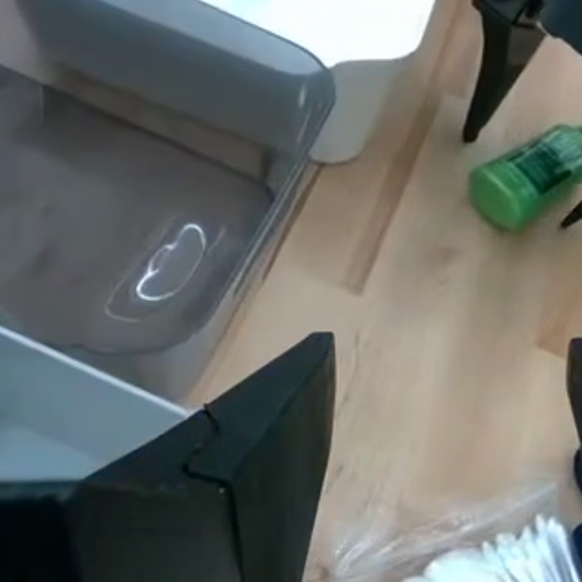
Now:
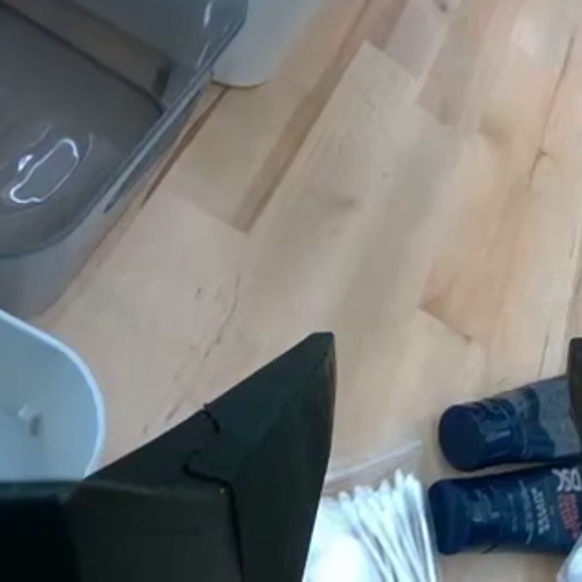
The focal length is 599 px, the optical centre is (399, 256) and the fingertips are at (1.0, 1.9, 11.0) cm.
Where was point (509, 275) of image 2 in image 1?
out of view
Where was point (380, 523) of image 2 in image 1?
[527, 572]
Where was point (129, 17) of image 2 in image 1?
[233, 117]
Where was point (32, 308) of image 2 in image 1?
[180, 389]
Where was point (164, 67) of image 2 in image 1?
[267, 154]
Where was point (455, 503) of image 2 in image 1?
out of view
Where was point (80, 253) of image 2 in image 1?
[215, 333]
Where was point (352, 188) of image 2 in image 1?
[451, 240]
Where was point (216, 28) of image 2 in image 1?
[308, 114]
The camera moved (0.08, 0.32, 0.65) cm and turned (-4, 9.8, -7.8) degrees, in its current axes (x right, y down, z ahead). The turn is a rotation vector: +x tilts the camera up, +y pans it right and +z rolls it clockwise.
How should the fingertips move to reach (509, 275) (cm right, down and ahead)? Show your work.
Same point in image 1: out of view, so can't triangulate
Depth ≈ 33.6 cm
Right of the camera = (x - centre x) · depth / focal length = (509 - 399) · 33.6 / 599 = 6.2 cm
Down from the camera = (y - centre y) · depth / focal length = (275 - 256) · 33.6 / 599 = 1.1 cm
From the fingertips = (right, down, depth) - fingertips = (6.2, 1.1, 33.6) - (1.0, 1.9, 11.0) = (5.2, -0.8, 22.6) cm
Between the fingers? no
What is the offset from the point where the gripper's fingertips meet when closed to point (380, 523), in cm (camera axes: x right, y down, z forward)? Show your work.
Same point in image 1: (527, 572)
Lens distortion: small
With the camera's turn undone = (527, 572) rotated by (4, -9.8, 7.8) degrees = (382, 523)
Parallax in x = 382 - 380 = 2 px, too small to triangulate
Depth ≈ 22.9 cm
Right of the camera = (x - centre x) · depth / focal length = (380 - 399) · 22.9 / 599 = -0.7 cm
Down from the camera = (y - centre y) · depth / focal length = (523 - 256) · 22.9 / 599 = 10.2 cm
From the fingertips = (right, down, depth) - fingertips = (-0.7, 10.2, 22.9) - (1.0, 1.9, 11.0) = (-1.7, 8.3, 11.9) cm
Between the fingers? no
